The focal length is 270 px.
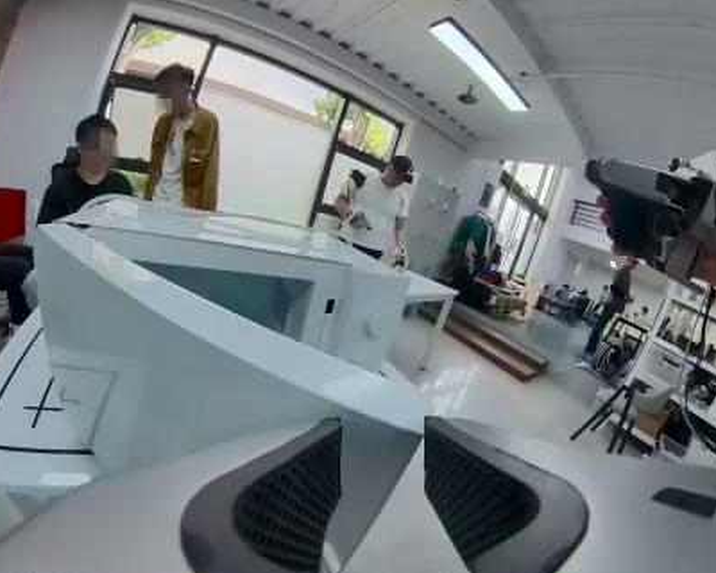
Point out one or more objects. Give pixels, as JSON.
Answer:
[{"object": "microwave door", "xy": [196, 360]}]

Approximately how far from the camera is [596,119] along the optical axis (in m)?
1.94

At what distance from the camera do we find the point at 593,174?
0.22 metres

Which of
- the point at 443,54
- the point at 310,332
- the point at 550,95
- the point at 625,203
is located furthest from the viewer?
the point at 443,54

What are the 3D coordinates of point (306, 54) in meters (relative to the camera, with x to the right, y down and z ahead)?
(-0.618, -2.585, 2.477)

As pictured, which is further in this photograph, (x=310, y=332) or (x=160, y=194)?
(x=160, y=194)

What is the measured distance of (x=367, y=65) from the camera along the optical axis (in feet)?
8.86

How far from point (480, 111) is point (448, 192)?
121.0cm

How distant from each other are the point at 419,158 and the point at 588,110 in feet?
7.56

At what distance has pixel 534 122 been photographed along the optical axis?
2692mm

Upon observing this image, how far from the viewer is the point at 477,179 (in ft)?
14.55

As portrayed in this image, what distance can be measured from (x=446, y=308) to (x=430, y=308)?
1971 millimetres

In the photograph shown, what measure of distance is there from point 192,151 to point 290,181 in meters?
1.98

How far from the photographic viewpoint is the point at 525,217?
5.17 meters

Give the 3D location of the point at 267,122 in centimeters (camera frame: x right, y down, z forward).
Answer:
(-109.8, -193.8, 288.0)

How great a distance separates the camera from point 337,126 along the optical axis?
3.23 meters

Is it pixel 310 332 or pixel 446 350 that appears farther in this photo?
pixel 446 350

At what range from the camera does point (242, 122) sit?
9.003 ft
